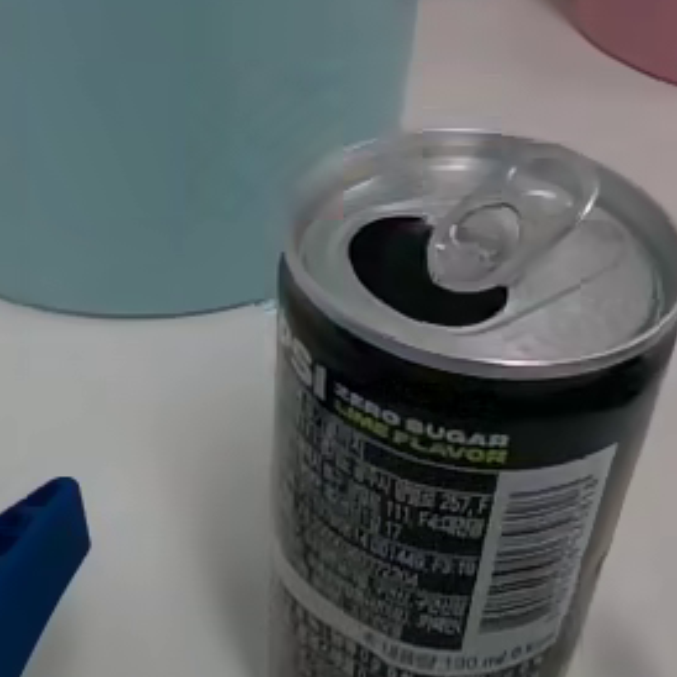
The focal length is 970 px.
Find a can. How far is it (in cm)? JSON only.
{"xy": [468, 386], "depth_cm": 10.7}
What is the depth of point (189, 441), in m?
0.23
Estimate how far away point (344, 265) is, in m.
0.12
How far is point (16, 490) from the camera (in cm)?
20.9
